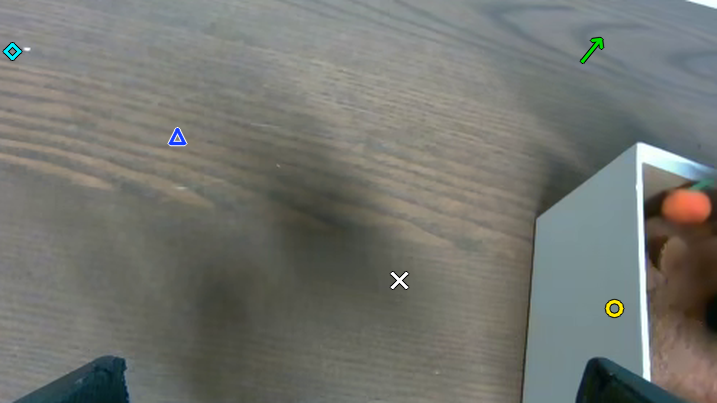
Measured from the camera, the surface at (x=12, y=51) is 312 mm away.
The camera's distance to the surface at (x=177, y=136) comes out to 312 mm.
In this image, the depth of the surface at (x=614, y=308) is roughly 229 mm.
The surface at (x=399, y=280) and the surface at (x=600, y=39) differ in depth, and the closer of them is the surface at (x=399, y=280).
